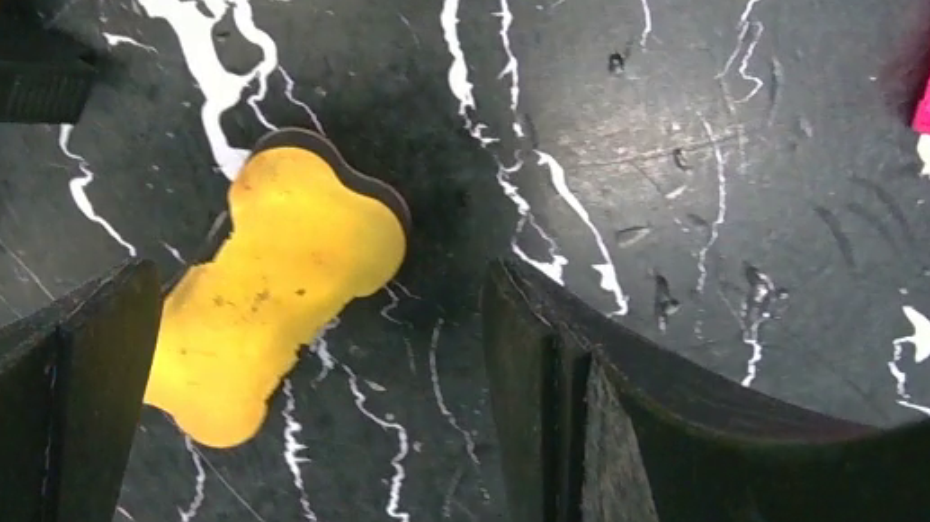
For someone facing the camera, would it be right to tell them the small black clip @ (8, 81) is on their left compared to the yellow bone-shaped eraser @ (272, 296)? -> no
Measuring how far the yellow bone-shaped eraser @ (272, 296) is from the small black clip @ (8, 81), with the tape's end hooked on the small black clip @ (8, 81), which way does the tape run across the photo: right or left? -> right
